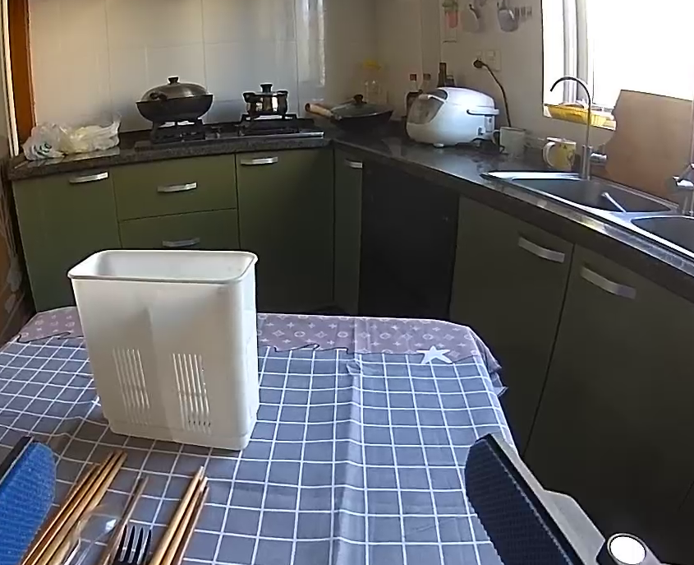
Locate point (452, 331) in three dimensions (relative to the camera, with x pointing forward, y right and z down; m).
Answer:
(0.625, 0.134, 0.060)

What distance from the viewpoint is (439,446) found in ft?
1.39

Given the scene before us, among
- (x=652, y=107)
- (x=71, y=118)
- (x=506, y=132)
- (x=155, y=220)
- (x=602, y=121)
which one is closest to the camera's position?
(x=652, y=107)

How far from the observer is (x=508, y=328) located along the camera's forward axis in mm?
1098

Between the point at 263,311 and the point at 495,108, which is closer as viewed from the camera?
the point at 495,108

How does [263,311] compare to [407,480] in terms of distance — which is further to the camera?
[263,311]

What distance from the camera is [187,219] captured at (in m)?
1.88

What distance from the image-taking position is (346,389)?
500mm

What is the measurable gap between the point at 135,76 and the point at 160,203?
0.75m

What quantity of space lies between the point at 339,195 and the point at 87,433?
66.94 inches

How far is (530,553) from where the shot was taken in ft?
0.26

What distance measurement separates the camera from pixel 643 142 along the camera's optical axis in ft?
3.91

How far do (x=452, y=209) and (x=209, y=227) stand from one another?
1.05 m

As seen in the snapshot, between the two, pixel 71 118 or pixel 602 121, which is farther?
pixel 71 118

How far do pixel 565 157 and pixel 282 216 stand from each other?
3.683 feet

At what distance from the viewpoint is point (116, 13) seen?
1.93 metres

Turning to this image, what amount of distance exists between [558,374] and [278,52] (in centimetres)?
200.2

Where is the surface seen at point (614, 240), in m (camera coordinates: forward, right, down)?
(0.770, 0.457, -0.073)

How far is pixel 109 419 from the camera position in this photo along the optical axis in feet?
1.32

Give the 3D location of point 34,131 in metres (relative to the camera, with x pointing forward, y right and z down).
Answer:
(1.743, -1.262, -0.650)

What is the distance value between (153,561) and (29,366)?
1.127 ft

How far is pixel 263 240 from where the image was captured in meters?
2.03

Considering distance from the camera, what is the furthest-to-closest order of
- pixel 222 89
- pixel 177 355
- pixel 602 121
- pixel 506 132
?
pixel 222 89, pixel 506 132, pixel 602 121, pixel 177 355
